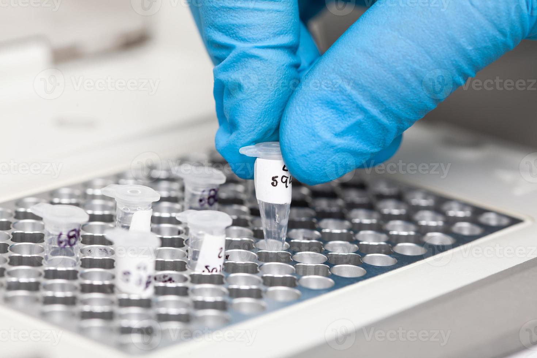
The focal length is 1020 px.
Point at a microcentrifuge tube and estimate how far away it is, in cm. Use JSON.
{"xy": [271, 191], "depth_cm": 19.4}
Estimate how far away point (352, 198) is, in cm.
22.6
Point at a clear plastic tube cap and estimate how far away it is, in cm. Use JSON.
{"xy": [131, 193], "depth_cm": 19.0}
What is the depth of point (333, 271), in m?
0.188
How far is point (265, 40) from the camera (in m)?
0.202
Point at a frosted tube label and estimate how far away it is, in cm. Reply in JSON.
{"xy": [272, 181], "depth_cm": 19.4}
